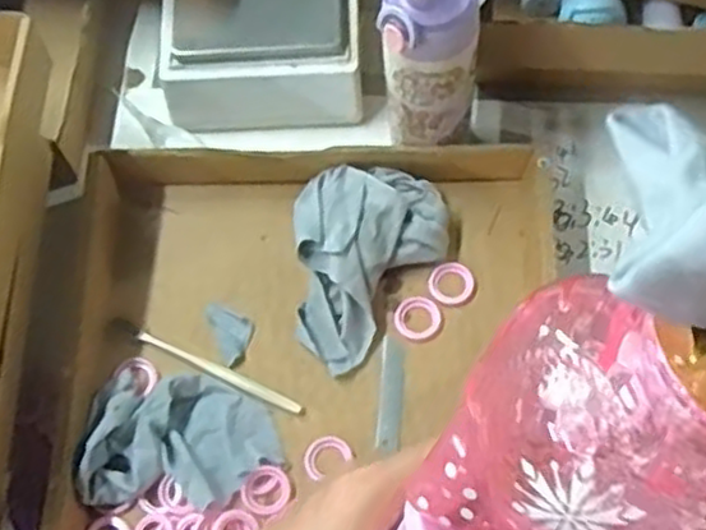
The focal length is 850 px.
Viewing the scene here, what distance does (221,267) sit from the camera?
741 millimetres

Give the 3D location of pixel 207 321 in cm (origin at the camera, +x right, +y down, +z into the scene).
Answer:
(-12.0, 5.0, 71.4)

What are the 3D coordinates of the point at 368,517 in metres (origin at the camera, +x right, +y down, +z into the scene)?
(0.006, 0.090, 0.293)

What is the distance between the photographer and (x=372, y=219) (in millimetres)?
698

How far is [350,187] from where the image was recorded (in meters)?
0.708

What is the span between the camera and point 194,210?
0.775m

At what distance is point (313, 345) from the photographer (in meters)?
0.694

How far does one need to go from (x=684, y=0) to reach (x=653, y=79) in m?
0.065

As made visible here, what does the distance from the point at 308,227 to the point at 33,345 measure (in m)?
0.251

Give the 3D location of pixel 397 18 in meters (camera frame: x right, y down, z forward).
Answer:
(0.031, -0.161, 0.594)

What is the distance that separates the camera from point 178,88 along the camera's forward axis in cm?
77.1

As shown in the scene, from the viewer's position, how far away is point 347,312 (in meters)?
0.694

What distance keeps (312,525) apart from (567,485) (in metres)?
0.115

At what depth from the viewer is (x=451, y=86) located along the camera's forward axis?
2.147 ft

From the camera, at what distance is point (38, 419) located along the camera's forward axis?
0.694 meters

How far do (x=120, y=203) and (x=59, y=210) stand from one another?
0.165ft
